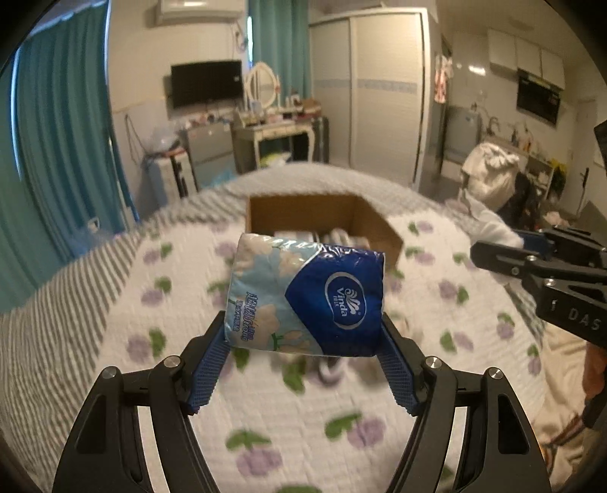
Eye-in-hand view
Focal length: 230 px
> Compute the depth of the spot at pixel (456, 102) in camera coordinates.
229.1 cm
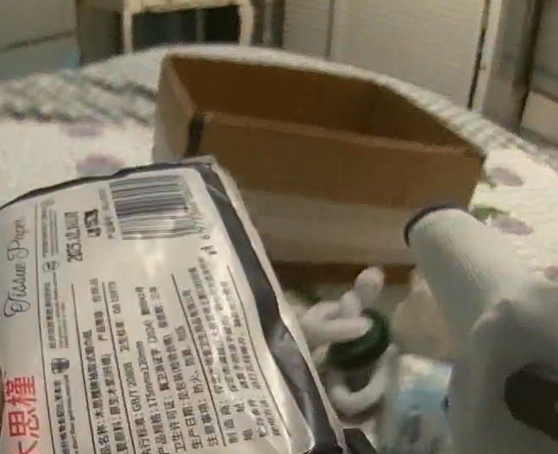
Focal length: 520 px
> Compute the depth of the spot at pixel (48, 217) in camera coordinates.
13.5 cm
